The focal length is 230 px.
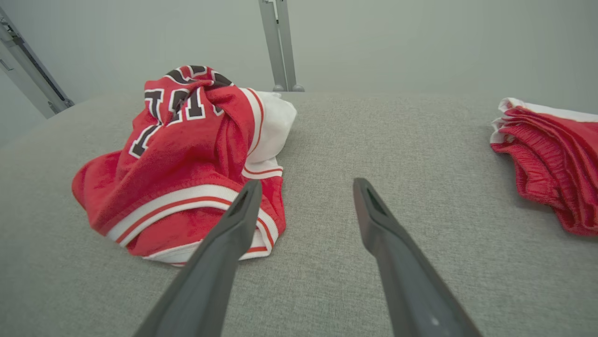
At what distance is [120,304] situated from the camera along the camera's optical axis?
0.590 ft

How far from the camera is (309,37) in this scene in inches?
25.66

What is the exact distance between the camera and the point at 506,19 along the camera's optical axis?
1.704 ft

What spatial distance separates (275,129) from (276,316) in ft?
0.539

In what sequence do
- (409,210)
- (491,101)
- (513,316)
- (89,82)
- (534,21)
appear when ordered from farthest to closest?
(89,82) → (534,21) → (491,101) → (409,210) → (513,316)

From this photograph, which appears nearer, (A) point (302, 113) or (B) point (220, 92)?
(B) point (220, 92)

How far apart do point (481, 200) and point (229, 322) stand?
23.5 cm

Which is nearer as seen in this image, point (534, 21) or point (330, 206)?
point (330, 206)

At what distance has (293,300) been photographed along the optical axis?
0.545 feet

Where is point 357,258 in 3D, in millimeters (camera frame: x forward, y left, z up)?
(180, -47, -72)

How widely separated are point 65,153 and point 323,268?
434 millimetres

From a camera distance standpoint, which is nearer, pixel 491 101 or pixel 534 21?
pixel 491 101

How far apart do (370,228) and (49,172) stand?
1.494 ft

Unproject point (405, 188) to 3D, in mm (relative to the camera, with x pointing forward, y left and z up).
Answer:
(222, -105, -20)

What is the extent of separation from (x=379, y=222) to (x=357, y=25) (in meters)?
0.668

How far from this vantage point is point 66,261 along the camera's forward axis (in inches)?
8.37

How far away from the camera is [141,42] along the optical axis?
2.524 feet

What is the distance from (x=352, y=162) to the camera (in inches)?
10.03

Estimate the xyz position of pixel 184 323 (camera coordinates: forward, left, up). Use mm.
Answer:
(52, 26, -36)

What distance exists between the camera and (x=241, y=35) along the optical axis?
0.688 meters

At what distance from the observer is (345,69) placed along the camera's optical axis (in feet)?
2.258

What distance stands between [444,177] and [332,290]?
0.515 feet

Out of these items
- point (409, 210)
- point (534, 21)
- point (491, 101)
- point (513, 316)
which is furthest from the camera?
point (534, 21)
